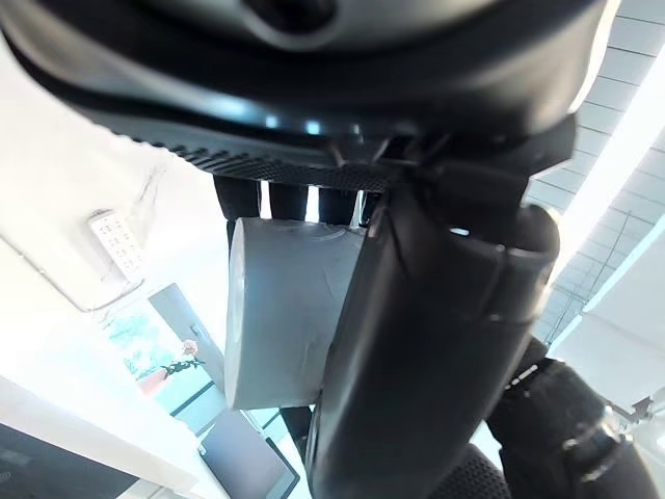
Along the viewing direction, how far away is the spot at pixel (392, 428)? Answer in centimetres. Approx. 6.5 centimetres
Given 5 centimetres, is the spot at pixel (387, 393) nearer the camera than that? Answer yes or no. No
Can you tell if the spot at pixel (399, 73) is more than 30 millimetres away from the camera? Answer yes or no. Yes
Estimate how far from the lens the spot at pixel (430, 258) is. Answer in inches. Approx. 2.0 inches
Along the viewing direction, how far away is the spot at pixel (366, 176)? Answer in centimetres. Approx. 7.7 centimetres
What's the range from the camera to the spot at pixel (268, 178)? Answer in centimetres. Approx. 9.3 centimetres
